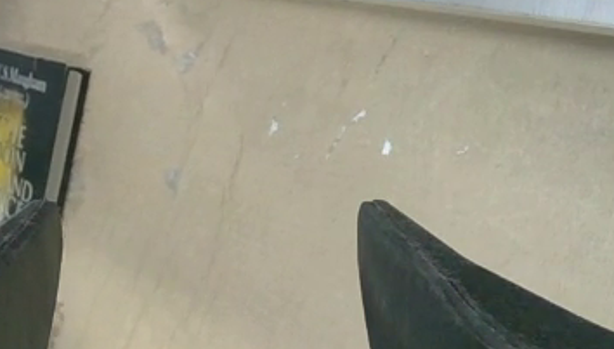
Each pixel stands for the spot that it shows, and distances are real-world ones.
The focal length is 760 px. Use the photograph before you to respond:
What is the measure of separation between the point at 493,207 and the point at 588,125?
47mm

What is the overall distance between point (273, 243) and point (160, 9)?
17.5cm

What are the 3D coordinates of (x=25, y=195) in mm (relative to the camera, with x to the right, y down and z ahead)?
(-205, 15, 529)

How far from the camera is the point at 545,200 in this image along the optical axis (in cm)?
28.8

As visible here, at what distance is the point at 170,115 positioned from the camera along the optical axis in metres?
0.44

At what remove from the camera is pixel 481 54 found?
1.015ft

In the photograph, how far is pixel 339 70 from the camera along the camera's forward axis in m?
0.36

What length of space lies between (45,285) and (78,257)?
15.19 inches

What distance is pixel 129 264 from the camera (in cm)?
46.0

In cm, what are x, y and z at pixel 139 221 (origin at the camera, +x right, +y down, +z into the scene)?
(-10.4, 2.9, 45.6)

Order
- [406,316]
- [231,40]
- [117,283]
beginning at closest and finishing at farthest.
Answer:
[406,316] < [231,40] < [117,283]

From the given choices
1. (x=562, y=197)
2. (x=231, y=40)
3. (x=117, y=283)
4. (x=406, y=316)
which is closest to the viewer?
(x=406, y=316)

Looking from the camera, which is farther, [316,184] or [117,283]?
[117,283]

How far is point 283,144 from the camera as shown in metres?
0.38

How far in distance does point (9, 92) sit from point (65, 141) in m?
0.09

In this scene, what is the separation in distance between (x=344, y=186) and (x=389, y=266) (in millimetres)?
226

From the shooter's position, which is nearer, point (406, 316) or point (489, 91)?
point (406, 316)

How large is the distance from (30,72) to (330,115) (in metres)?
0.28

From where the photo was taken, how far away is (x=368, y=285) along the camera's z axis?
0.465 feet

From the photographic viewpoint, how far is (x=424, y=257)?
11.4cm

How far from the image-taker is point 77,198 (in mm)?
508

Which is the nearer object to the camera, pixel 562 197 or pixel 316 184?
pixel 562 197

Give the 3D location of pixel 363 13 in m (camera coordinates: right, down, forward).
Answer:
(0.025, -0.075, 0.351)
